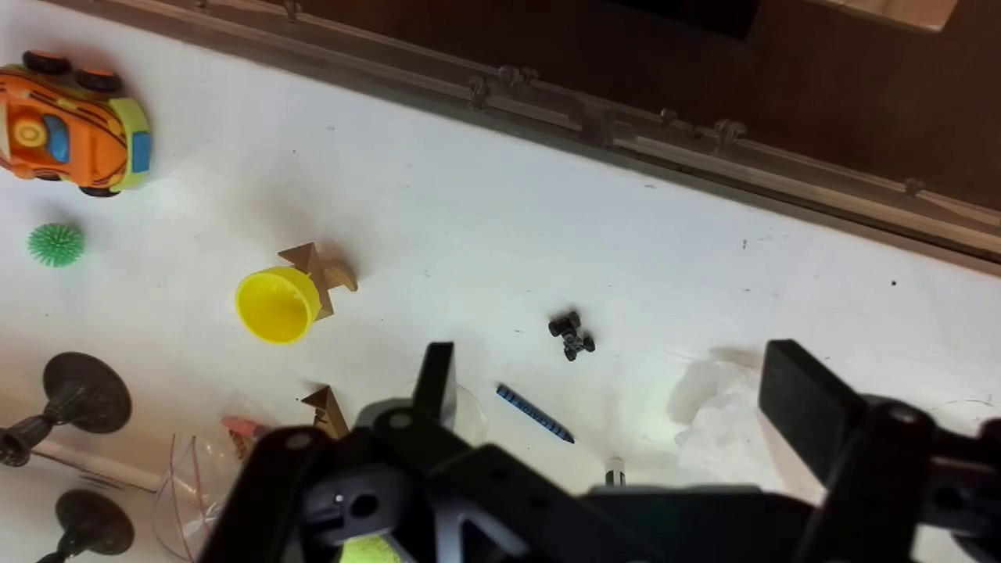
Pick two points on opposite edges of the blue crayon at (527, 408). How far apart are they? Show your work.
True span ≈ 8.6 cm
Opposite edges: (497, 387), (574, 441)
Span in pixels = √((574 - 497)² + (441 - 387)²) = 94 px
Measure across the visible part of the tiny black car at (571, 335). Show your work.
True span ≈ 3.2 cm
Opposite edges: (560, 317), (580, 350)
Span in pixels = √((580 - 560)² + (350 - 317)²) = 39 px
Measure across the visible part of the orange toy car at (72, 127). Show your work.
True span ≈ 8.7 cm
Opposite edges: (60, 181), (87, 69)
Span in pixels = √((87 - 60)² + (181 - 69)²) = 115 px
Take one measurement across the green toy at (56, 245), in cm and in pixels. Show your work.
True span ≈ 3.9 cm
Opposite edges: (56, 222), (56, 267)
Span in pixels = 267 - 222 = 45 px
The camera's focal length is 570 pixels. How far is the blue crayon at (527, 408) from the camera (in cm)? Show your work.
Depth = focal length × true span / span in pixels = 570 × 8.6 / 94 = 52.1 cm
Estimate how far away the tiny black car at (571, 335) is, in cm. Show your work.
Depth = focal length × true span / span in pixels = 570 × 3.2 / 39 = 46.8 cm
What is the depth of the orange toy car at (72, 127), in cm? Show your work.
Depth = focal length × true span / span in pixels = 570 × 8.7 / 115 = 43.1 cm
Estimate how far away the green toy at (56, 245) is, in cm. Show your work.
Depth = focal length × true span / span in pixels = 570 × 3.9 / 45 = 49.4 cm
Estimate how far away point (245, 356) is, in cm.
54.1
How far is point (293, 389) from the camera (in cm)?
54.7
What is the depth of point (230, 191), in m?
0.480
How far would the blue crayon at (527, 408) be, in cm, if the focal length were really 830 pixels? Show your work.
Depth = focal length × true span / span in pixels = 830 × 8.6 / 94 = 75.9 cm
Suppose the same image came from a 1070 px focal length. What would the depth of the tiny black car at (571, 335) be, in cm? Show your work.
Depth = focal length × true span / span in pixels = 1070 × 3.2 / 39 = 87.8 cm
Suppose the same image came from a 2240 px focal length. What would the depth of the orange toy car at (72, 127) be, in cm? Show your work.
Depth = focal length × true span / span in pixels = 2240 × 8.7 / 115 = 169.5 cm
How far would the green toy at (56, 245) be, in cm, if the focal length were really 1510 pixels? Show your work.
Depth = focal length × true span / span in pixels = 1510 × 3.9 / 45 = 130.9 cm
